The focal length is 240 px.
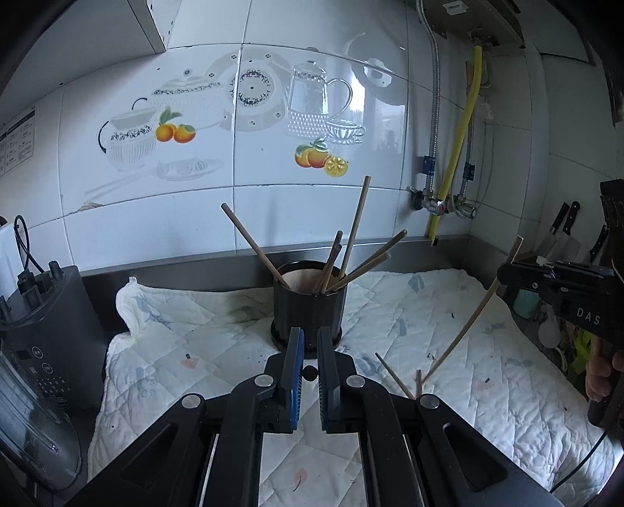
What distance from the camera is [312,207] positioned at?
41.7cm

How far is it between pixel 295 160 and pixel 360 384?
0.369 meters

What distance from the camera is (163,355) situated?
301 mm

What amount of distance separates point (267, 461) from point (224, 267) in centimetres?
29.3

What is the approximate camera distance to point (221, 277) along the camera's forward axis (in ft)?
1.246

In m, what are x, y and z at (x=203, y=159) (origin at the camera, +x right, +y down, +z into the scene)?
(-0.167, -0.170, 0.312)

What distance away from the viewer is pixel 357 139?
387mm

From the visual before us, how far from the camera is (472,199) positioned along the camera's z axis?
1.876ft

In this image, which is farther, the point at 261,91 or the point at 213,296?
the point at 213,296

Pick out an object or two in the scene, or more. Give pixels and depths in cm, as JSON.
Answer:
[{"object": "black holder cup", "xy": [309, 308], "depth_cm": 30.7}, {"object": "white quilted cloth", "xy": [488, 371], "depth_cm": 29.9}]

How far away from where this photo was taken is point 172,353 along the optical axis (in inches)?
12.11

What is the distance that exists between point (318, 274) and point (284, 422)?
0.321 metres

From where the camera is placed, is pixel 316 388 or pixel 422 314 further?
pixel 422 314

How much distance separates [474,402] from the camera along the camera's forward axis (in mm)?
249

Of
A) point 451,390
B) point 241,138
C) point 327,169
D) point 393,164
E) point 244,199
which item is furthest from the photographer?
point 393,164

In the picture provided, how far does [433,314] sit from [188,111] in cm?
57.5

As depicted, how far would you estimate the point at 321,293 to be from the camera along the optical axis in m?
0.300

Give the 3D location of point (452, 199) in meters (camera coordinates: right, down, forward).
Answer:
(0.345, -0.176, 0.502)
